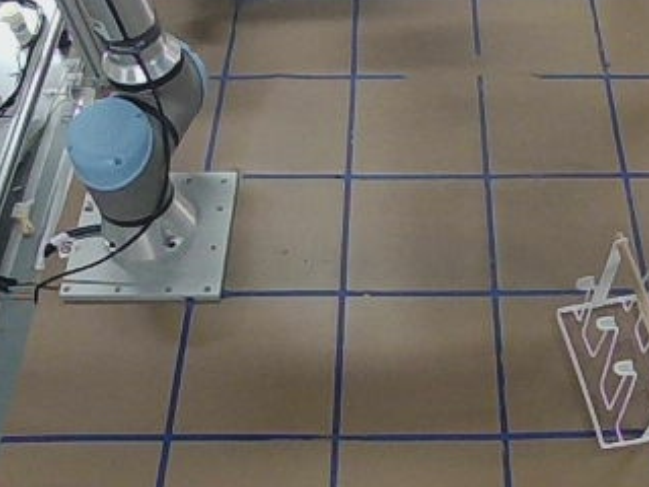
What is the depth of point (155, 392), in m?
1.099
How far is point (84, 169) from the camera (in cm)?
102.7
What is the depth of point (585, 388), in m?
1.094
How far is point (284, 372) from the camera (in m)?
1.116
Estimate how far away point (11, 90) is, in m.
2.329
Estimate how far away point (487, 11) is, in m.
1.512
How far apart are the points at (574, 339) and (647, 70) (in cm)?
62.3
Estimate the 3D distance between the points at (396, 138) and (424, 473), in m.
0.625
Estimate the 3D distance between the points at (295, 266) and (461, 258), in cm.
27.0
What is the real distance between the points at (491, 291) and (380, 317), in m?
0.182
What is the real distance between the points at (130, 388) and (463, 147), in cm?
69.3
